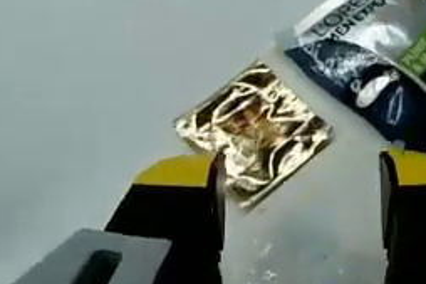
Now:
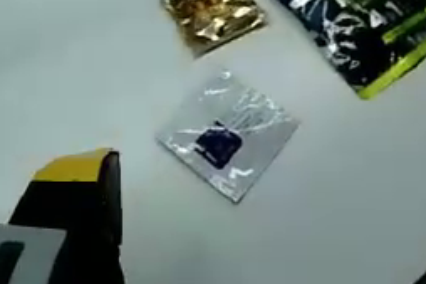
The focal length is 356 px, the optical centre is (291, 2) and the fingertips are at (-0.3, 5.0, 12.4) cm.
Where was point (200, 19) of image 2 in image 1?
[236, 151]
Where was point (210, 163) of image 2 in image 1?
out of view
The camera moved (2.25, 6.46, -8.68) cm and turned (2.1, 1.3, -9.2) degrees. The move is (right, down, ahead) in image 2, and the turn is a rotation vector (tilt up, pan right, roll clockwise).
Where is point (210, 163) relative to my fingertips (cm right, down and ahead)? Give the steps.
Match in image 1: out of view, so can't triangulate
Depth by eye ≈ 17.9 cm
Right of the camera ≈ -4.5 cm
Down from the camera ≈ 8.9 cm
Offset = (right, down, depth) - fingertips = (-4.5, 8.9, 17.9) - (-0.3, 5.0, 12.4) = (-4.2, 3.9, 5.5) cm
Is that point where the fingertips would close? no
